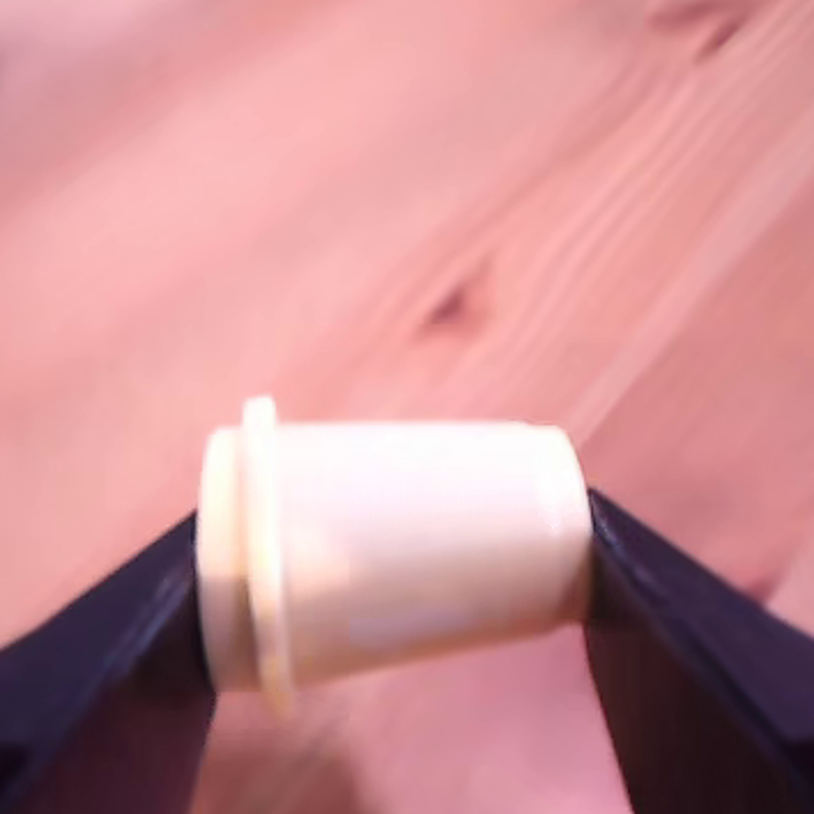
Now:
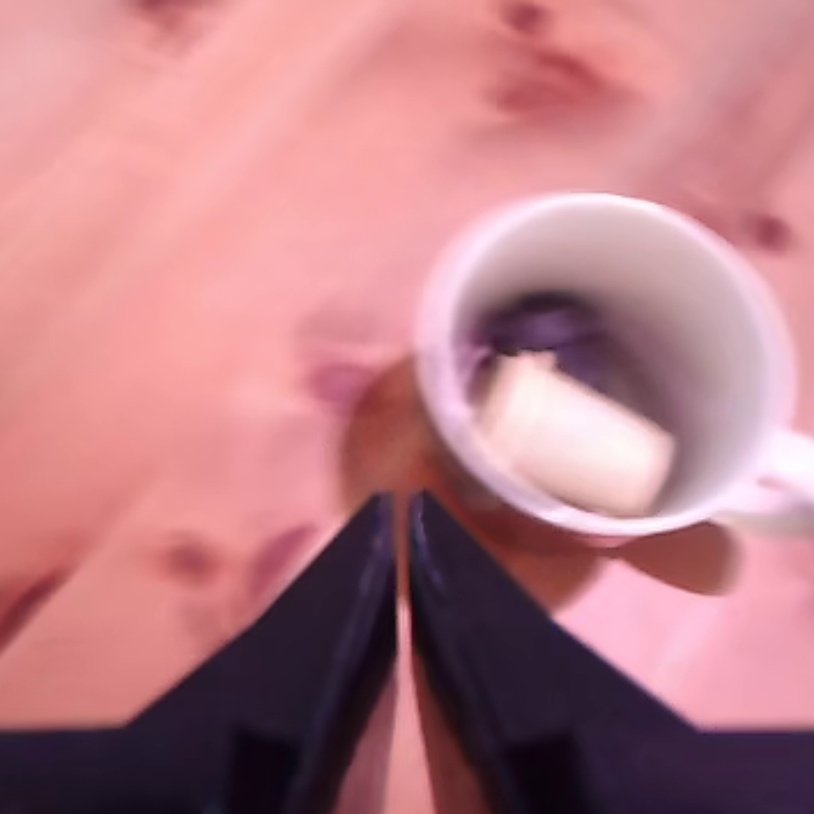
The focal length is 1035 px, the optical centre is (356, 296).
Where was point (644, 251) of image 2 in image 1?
out of view
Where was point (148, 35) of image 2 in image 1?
[666, 46]
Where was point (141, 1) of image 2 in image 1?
[651, 20]
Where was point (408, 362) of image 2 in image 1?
out of view
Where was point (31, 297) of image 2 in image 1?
[620, 269]
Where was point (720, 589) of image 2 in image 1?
out of view
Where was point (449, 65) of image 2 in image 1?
out of view
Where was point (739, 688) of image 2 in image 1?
out of view
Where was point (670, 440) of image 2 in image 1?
out of view
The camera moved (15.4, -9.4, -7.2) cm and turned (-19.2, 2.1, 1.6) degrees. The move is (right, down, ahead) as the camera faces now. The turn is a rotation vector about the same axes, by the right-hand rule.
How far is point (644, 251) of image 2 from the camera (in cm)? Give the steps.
Same point in image 1: out of view, so can't triangulate
Depth by eye ≈ 26.1 cm
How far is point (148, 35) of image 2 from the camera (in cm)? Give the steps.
Same point in image 1: (666, 46)
Lens distortion: small
With the camera's turn undone = (666, 46) rotated by (19.2, -2.1, -1.6) degrees = (656, -375)
Shift in x = 656 − 148 = 508 px
Pixels from centre = 656 − 356 = 300 px
Depth = (focal length × move right − pixels from centre × move ahead) / shift = (1035 × 15.4 − 300 × (-7.2)) / 508 = (15939 − (-2160)) / 508 = 18099 / 508 = 35.6 cm
